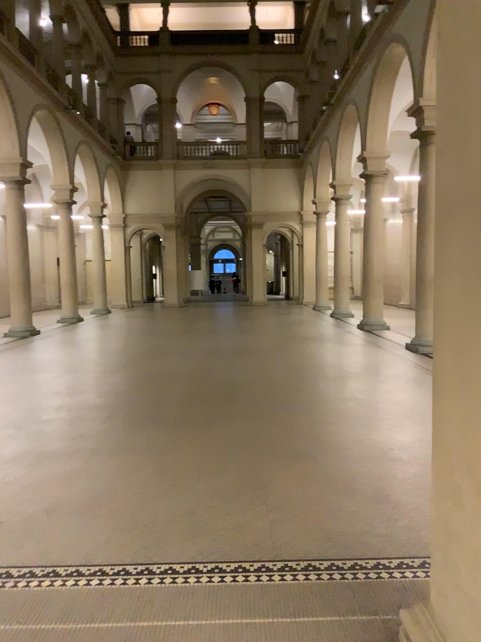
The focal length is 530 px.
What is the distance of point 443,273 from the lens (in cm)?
188

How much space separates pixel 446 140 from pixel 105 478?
11.0ft

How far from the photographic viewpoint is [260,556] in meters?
2.89

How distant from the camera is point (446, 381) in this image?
188cm

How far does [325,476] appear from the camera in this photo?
3.97 metres

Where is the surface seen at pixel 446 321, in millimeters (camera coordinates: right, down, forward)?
(732, 25, 1887)

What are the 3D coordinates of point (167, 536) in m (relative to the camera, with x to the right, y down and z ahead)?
(-0.42, 1.31, 3.13)

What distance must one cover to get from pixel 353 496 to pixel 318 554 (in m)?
0.79

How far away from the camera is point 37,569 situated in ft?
9.24

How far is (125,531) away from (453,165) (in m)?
2.69

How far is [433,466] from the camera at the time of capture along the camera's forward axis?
1936mm

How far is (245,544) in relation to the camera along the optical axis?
3.03m

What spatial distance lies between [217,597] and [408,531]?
1250 mm

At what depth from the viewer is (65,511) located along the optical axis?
350 cm

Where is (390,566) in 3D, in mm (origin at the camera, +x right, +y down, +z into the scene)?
(786, 1312, 2766)

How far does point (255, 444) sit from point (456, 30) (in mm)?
3687

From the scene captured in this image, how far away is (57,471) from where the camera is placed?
4.18 meters
